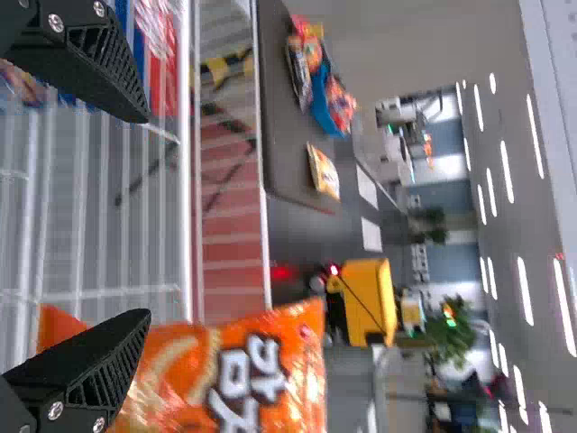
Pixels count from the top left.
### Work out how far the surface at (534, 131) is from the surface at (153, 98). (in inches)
Roughly 227.9 in

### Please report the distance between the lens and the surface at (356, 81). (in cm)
Roughly 196.7 cm

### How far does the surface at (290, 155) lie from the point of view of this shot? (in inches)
Roughly 47.8 in

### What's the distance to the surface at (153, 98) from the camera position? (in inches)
Roughly 15.9 in

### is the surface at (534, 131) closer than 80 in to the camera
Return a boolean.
False

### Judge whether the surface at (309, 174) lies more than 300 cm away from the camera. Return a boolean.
False

